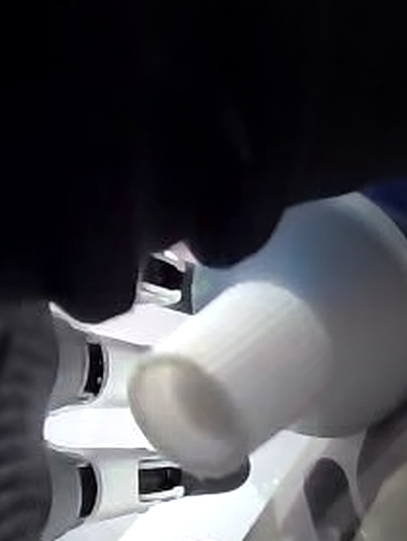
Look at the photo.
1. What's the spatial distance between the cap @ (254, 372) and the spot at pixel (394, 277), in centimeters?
It comes to 3cm.
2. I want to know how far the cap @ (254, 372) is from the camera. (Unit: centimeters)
9cm, roughly.
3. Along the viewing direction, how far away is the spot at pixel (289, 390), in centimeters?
Roughly 9cm from the viewpoint.
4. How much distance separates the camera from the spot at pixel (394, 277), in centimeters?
Its depth is about 9cm.
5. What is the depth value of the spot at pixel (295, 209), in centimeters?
Somewhere near 10cm.
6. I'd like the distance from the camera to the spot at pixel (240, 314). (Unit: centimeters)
Depth: 10cm.
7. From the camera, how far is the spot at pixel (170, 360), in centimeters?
Its depth is about 10cm.
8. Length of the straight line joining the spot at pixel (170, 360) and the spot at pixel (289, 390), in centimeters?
The distance is about 2cm.
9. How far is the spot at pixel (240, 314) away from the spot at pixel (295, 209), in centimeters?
My estimate is 2cm.
